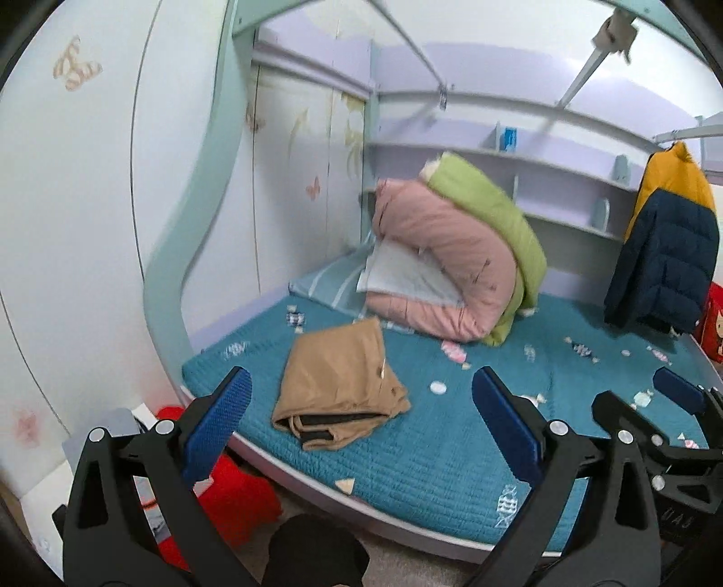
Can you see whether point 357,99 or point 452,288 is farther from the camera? Of point 357,99 and point 452,288, the one sitting further away is point 357,99.
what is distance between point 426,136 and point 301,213 Between point 426,136 and point 301,213, the distance is 74.3 cm.
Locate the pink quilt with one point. 445,267
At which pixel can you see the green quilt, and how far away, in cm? 493,217, 80.3 cm
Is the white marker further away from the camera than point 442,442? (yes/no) I can't spot any white marker.
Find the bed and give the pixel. 429,461
